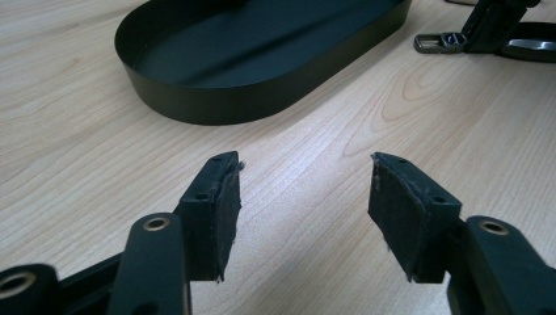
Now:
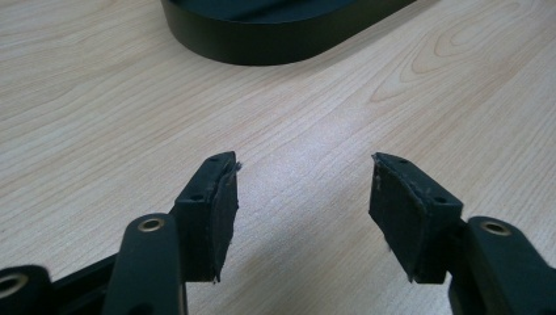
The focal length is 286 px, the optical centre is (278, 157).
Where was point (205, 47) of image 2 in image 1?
[171, 110]
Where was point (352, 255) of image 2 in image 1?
out of view
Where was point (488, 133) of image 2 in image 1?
[462, 182]
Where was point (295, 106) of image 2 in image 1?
[267, 168]
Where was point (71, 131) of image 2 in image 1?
[26, 217]
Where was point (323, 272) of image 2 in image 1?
out of view
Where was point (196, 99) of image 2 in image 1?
[163, 167]
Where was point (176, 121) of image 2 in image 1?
[142, 195]
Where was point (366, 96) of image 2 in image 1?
[339, 150]
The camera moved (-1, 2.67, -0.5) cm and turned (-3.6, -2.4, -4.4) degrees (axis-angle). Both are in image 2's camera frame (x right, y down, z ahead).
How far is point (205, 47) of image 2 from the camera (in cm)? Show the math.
Same point in image 1: (171, 110)
Lens distortion: small
With the camera's turn undone = (171, 110) rotated by (3.6, 2.4, 4.4) degrees = (188, 85)
Parallax in y = 85 - 47 = 38 px
Pixels from centre = 85 - 157 = -72 px
Depth = (focal length · move down - pixels from centre · move ahead) / parallax = (286 · 2.67 - (-72) · (-0.5)) / 38 = (763.62 - 36) / 38 = 727.62 / 38 = 19.1 cm
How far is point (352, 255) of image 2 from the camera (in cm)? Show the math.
Same point in image 1: out of view, so can't triangulate
Estimated depth ≈ 12.4 cm
